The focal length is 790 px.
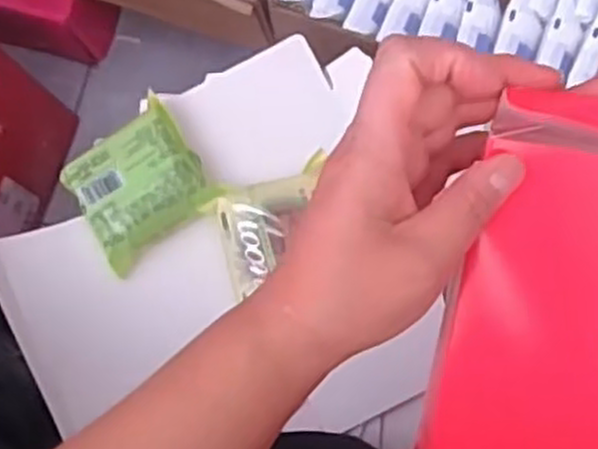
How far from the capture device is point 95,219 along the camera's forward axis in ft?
2.024

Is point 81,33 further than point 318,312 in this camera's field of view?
Yes

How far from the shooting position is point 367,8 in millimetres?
707

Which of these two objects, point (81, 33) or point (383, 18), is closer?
point (383, 18)

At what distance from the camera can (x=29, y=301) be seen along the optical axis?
593 mm

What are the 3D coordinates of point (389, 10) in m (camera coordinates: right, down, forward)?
(0.080, -0.185, 0.705)

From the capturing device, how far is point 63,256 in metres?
0.631

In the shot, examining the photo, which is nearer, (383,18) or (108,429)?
(108,429)

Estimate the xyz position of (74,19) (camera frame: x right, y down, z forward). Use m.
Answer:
(-0.230, -0.209, 0.865)

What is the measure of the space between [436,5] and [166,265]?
322mm

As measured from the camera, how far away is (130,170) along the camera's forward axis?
620 mm

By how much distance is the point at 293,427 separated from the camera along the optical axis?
1.948 feet

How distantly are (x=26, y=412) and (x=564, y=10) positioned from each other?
20.99 inches

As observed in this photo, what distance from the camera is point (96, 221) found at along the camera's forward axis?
2.022 ft

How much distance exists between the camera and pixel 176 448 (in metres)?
0.277

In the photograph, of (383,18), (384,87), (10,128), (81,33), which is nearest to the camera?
(384,87)

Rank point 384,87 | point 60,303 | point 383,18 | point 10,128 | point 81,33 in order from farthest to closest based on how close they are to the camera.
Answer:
1. point 81,33
2. point 10,128
3. point 383,18
4. point 60,303
5. point 384,87

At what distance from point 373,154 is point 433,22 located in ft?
1.490

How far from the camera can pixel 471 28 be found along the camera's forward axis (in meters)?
0.686

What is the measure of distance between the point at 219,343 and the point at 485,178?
0.115 metres

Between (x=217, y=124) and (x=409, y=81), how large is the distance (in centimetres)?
40.9

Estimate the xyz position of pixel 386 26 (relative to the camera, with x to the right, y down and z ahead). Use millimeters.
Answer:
(77, -170, 698)

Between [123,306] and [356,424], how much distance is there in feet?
0.661
